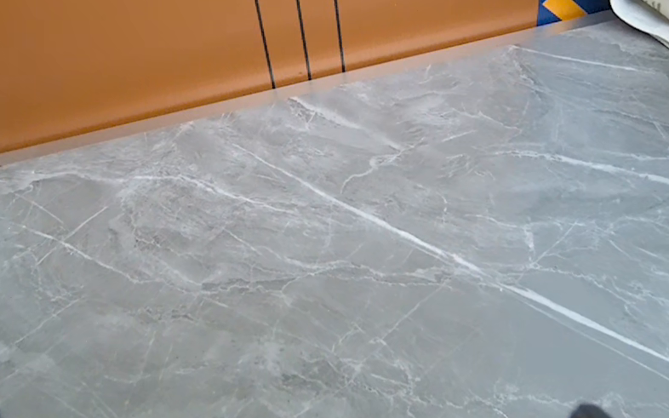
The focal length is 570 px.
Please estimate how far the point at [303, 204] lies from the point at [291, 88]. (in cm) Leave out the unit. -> 14.1
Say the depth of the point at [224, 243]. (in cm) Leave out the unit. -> 42.1
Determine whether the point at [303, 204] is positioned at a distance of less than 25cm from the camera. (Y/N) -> N
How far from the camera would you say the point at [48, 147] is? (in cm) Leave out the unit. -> 52.1
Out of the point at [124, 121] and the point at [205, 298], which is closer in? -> point at [205, 298]
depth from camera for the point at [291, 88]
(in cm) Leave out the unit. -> 53.1
